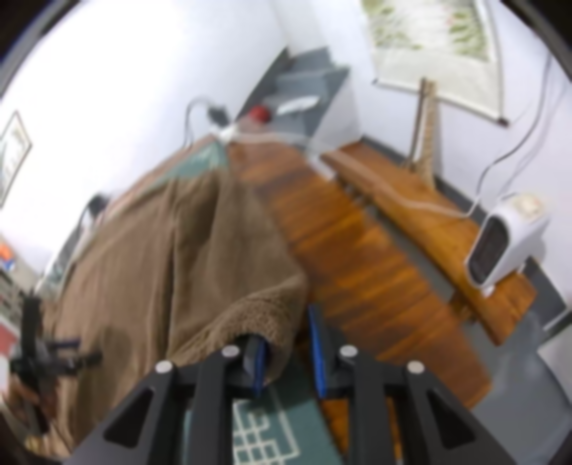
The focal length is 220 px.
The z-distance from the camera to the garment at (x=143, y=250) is 28.7 cm.
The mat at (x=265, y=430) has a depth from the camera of 11.2 cm.
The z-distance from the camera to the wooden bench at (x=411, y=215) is 53.9 cm.
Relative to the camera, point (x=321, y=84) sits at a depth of 107.1 cm.
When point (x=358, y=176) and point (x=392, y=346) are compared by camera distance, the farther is point (x=358, y=176).
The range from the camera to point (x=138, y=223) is 36.2 cm.
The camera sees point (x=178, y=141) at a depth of 163.3 cm.
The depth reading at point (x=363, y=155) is 79.0 cm.
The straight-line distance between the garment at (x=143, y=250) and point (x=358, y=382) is 33.8 cm.
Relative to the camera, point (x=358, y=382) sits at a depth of 5.9 cm.
